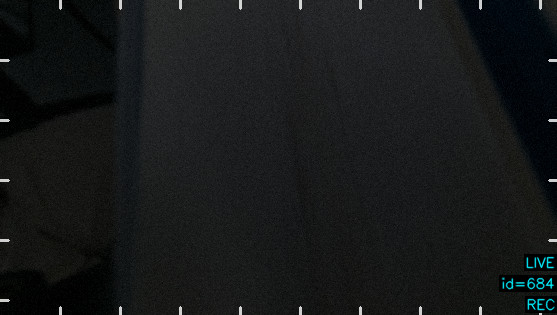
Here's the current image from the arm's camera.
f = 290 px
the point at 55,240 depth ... 14 inches
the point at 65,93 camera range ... 41 inches
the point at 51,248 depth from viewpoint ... 13 inches
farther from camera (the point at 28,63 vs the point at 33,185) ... the point at 28,63
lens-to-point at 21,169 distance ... 14 inches
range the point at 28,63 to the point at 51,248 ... 43 inches
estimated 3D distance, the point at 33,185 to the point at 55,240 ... 3 inches
